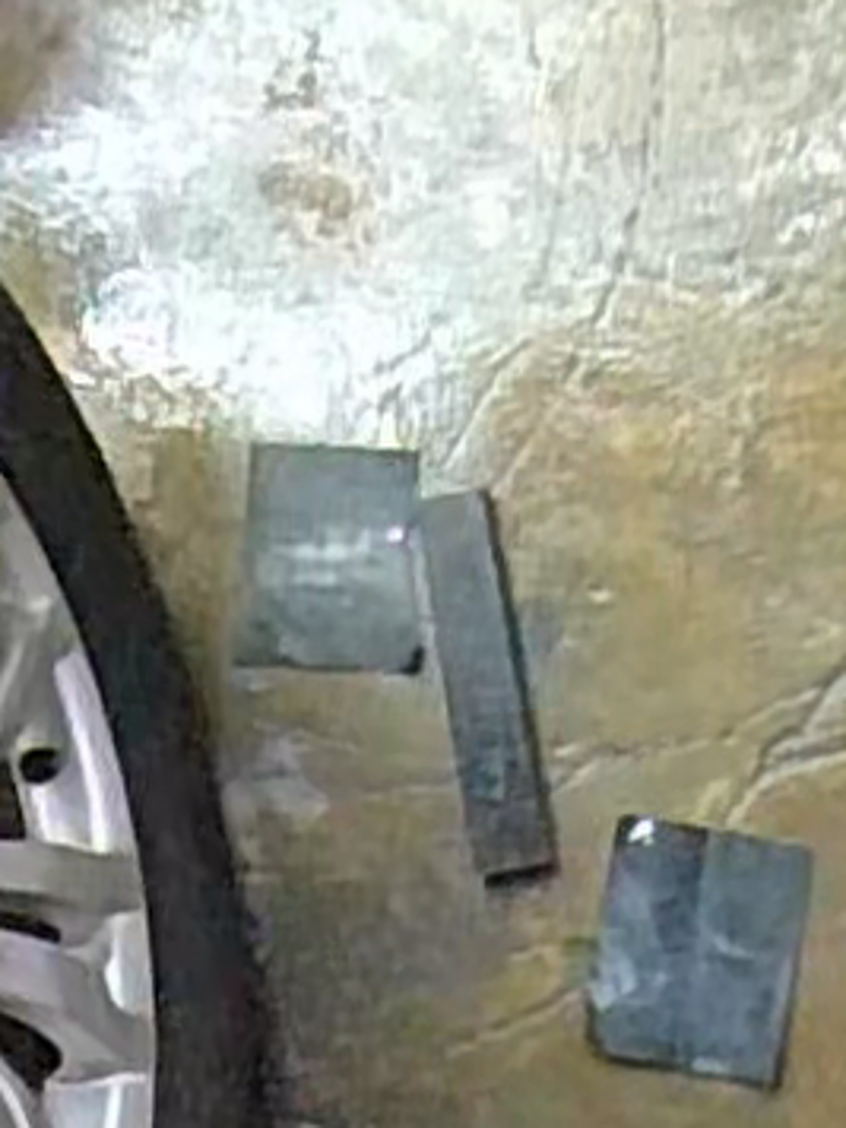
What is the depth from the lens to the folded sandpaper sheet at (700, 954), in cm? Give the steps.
Edges: (720, 830), (678, 1072)
Physical span across the line of sight ≈ 14.3 cm
Span in pixels = √((720 − 678)² + (1072 − 830)²) = 246 px
Focal length ≈ 2090 px
Distance from the camera = focal length × physical span ÷ span in pixels = 2090 × 14.3 ÷ 246 = 121.5 cm
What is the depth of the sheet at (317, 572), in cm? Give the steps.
Edges: (328, 446), (328, 671)
Physical span across the line of sight ≈ 14.1 cm
Span in pixels = 671 − 446 = 225 px
Distance from the camera = focal length × physical span ÷ span in pixels = 2090 × 14.1 ÷ 225 = 131.0 cm
